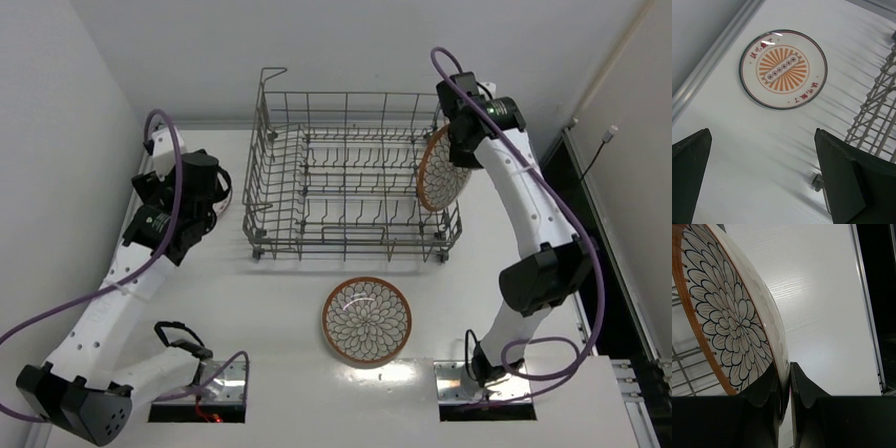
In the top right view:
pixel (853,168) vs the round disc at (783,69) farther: the round disc at (783,69)
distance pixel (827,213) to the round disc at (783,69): 13 in
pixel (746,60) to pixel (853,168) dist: 17 in
